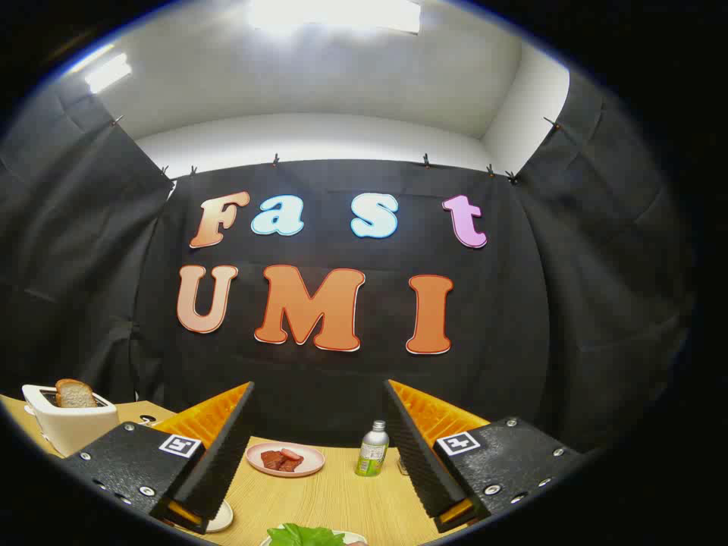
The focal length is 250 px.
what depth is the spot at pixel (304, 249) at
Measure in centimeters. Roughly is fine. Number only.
96

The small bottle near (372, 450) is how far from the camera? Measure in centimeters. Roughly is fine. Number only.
41

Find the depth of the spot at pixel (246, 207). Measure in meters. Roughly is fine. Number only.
1.08

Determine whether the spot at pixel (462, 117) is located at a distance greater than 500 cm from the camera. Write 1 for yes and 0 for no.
0

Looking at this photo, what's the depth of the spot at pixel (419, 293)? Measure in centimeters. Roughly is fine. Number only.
89

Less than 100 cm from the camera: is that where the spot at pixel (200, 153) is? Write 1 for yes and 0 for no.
0

